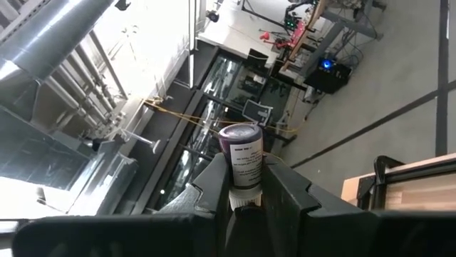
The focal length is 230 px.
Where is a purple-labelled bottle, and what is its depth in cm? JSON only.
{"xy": [241, 135], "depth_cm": 9.1}
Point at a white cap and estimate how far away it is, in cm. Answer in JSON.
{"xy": [243, 196], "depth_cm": 9.9}
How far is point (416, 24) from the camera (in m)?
2.246
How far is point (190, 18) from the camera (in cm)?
390.8
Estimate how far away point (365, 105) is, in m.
2.550
